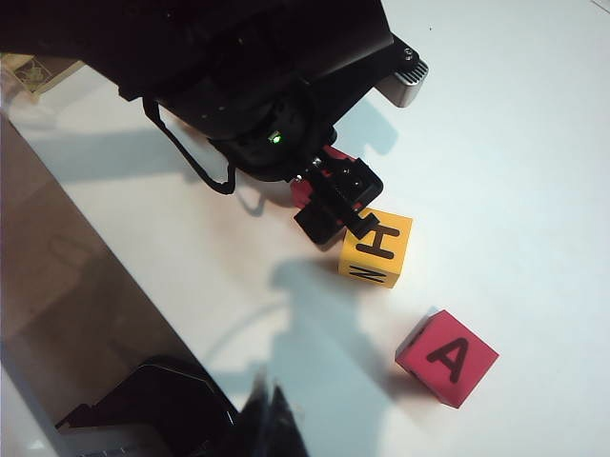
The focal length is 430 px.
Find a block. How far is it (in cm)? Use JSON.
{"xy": [448, 357], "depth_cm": 32.2}
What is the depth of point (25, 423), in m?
0.378
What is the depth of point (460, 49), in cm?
45.9
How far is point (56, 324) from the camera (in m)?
1.153
